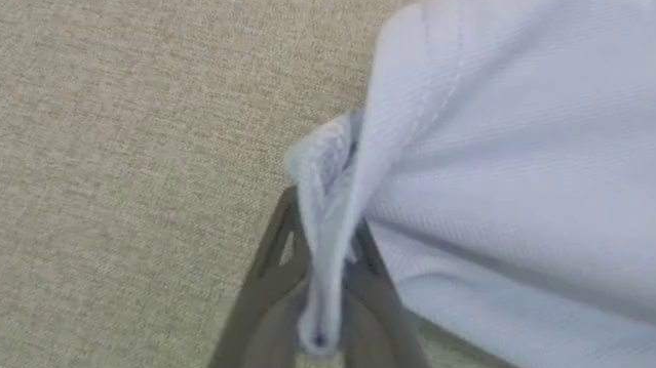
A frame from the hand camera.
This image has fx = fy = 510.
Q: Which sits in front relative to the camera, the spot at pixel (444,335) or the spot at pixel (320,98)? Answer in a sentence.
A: Looking at the spot at pixel (444,335) and the spot at pixel (320,98), the camera sits closer to the spot at pixel (444,335).
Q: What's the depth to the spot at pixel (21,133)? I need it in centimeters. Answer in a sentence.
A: The range from the camera to the spot at pixel (21,133) is 15.1 cm.
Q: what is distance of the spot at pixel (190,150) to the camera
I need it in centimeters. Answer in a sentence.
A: The spot at pixel (190,150) lies at roughly 15.2 cm from the camera.
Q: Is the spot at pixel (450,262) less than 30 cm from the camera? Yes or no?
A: Yes
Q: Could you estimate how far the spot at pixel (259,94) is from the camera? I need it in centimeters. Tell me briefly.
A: The spot at pixel (259,94) sits 16.0 cm from the camera.
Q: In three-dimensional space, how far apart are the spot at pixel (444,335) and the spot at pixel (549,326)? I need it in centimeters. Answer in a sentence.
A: The distance from the spot at pixel (444,335) to the spot at pixel (549,326) is 2.8 cm.
